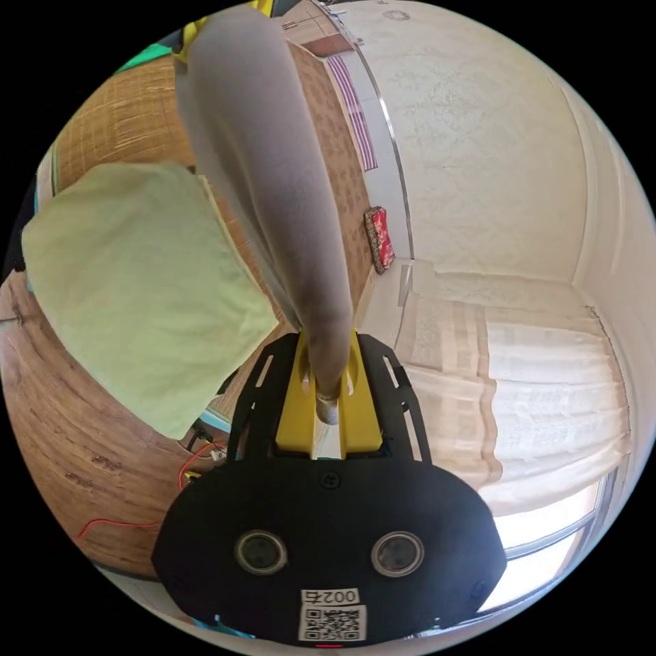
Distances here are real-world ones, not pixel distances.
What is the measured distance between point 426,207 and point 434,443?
232.0 centimetres

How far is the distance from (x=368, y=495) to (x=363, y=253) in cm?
186.3

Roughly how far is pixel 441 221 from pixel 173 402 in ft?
8.65

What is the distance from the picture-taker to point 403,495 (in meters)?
0.04

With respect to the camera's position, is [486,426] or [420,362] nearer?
[486,426]

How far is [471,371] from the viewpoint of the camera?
114.4 centimetres

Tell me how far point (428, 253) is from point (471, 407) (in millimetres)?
1970

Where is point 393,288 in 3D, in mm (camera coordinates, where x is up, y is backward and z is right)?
(472, -1952, 694)

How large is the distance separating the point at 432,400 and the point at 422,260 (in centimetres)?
192.9

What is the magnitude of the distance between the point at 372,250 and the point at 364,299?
25.26 inches

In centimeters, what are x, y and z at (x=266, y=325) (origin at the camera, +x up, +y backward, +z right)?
(1.3, -36.4, -12.2)

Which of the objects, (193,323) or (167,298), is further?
(193,323)

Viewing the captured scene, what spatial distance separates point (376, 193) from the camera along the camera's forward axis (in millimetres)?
1844

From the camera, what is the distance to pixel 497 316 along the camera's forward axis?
1425mm

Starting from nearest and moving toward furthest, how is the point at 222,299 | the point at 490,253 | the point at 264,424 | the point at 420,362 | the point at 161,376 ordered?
the point at 264,424 → the point at 161,376 → the point at 222,299 → the point at 420,362 → the point at 490,253

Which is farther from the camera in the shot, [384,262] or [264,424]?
[384,262]

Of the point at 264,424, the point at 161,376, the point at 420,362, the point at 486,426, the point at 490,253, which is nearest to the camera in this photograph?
the point at 264,424

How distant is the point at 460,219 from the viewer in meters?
1.70

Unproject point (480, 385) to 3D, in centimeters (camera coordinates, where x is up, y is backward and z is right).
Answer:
(-37.0, -104.9, 104.3)

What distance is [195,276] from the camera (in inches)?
9.13

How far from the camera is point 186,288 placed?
22.0cm

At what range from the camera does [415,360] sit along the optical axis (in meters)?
1.31

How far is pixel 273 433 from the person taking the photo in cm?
6.2
